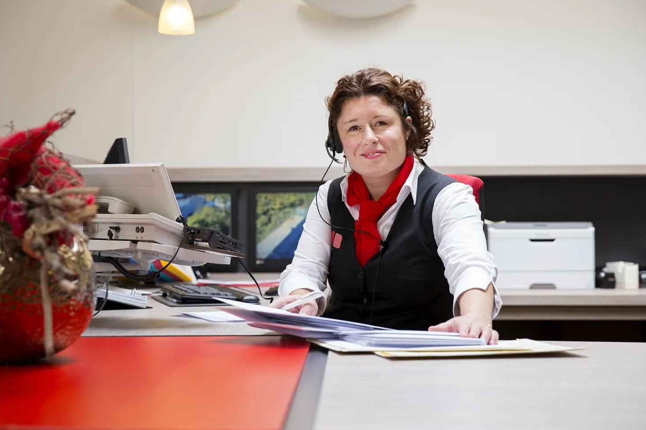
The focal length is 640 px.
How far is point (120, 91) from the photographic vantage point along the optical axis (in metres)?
2.95

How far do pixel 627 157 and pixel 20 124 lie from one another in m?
2.74

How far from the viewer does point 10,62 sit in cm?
298

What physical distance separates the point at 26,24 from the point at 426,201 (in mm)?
2318

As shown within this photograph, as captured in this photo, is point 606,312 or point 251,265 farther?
point 251,265

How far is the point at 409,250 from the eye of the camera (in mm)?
1557

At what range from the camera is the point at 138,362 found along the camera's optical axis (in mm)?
840

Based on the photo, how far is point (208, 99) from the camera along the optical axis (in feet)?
9.64

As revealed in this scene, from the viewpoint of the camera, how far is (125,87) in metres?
2.94

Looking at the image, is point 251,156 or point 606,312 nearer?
point 606,312

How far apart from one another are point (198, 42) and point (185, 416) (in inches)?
102

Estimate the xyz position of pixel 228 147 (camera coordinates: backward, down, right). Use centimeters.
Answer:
(-295, -31, -44)

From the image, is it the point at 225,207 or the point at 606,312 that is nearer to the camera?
the point at 606,312

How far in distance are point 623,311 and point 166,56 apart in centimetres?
222

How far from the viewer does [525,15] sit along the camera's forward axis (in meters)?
2.88

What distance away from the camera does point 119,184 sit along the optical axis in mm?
1318

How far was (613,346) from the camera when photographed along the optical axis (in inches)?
37.5

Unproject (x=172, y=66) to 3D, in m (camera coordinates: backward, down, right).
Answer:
(-2.94, -0.69, -0.69)

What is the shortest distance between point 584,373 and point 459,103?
2.28 meters

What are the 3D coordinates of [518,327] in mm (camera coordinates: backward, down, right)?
(-2986, 525, 909)

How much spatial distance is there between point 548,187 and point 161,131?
72.1 inches
